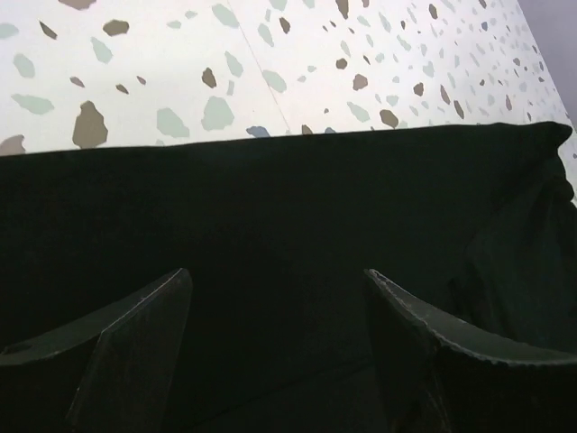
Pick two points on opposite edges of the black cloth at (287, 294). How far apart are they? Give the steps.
Actual size ≈ 15.1 cm
Endpoints: (281, 137), (292, 403)
Apparent size = √((292 - 281)² + (403 - 137)²) = 266 px
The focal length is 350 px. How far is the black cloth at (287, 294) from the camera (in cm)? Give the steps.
Depth = focal length · actual size / apparent size = 350 · 15.1 / 266 = 19.9 cm
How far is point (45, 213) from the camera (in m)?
0.146
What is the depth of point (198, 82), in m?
0.201
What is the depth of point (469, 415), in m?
0.062
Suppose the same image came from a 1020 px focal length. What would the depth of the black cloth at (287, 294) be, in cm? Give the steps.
Depth = focal length · actual size / apparent size = 1020 · 15.1 / 266 = 57.9 cm
